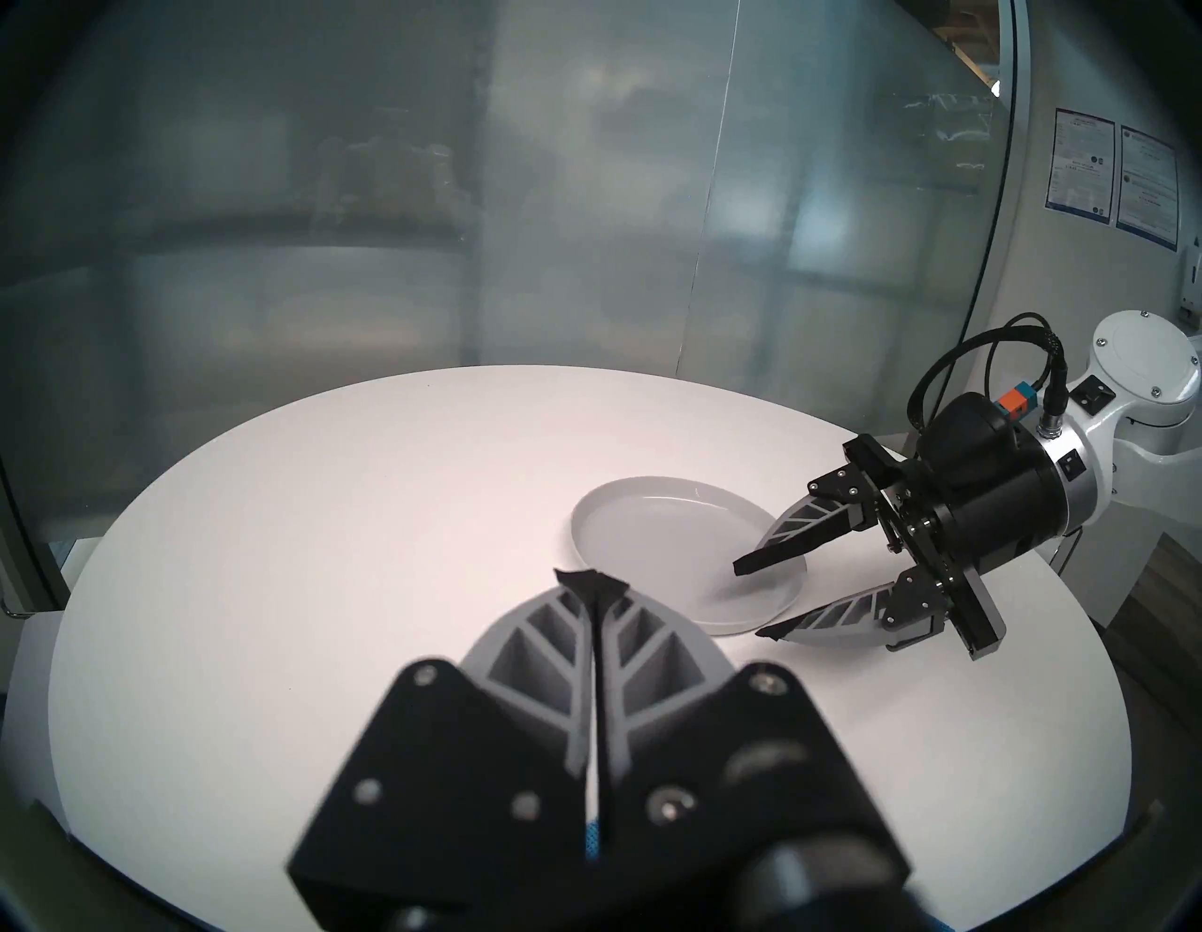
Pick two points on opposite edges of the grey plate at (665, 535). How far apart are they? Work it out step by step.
Real size ≈ 18.2 cm
Edges: (591, 491), (792, 602)
Size in the image = √((792 − 591)² + (602 − 491)²) = 230 px
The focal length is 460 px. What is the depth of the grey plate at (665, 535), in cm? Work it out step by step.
Distance = focal length × real size / size in the image = 460 × 18.2 / 230 = 36.4 cm
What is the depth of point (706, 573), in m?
0.345
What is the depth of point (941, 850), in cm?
16.8
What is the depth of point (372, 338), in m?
0.770
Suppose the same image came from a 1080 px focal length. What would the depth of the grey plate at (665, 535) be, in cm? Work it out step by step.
Distance = focal length × real size / size in the image = 1080 × 18.2 / 230 = 85.5 cm
